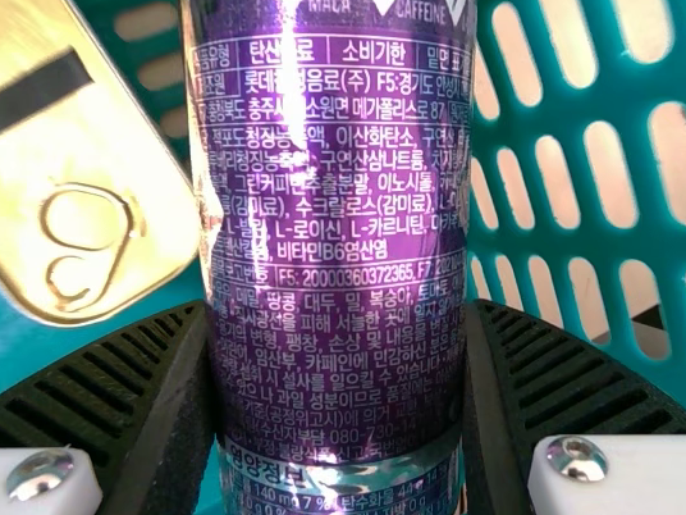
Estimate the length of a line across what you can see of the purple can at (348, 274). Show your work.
Physical size ≈ 5.2 cm
Opposite edges: (204, 274), (463, 274)
Apparent size = 463 − 204 = 259 px
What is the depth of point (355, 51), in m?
0.080
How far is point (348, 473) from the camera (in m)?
0.096
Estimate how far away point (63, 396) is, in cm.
8.5
